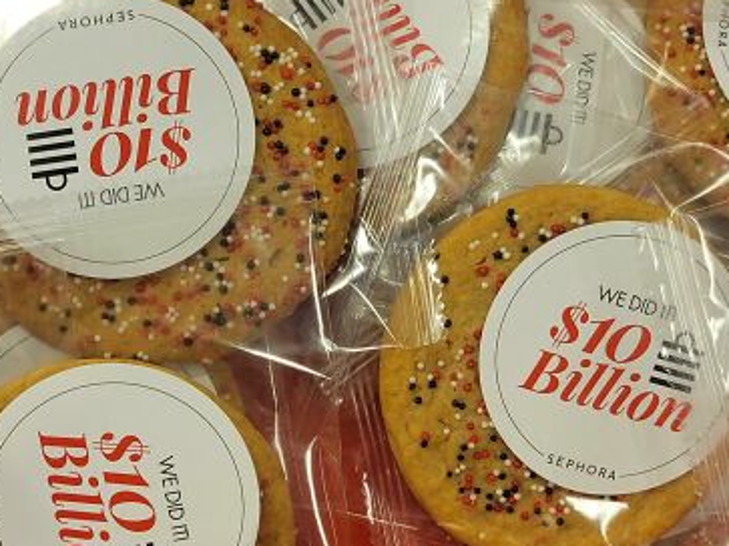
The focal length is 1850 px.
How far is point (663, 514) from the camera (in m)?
0.358
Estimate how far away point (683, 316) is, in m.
0.359
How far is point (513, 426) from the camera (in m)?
0.357
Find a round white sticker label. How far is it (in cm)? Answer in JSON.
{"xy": [113, 506], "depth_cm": 33.6}
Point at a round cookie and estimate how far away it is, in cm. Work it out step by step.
Pixel: (252, 235)
Edges: (55, 344), (328, 79)
Size in pixels = √((328 - 55)² + (344 - 79)²) = 380 px
Real size ≈ 7.1 cm
Distance = focal length · real size / size in pixels = 1850 · 7.1 / 380 = 34.6 cm
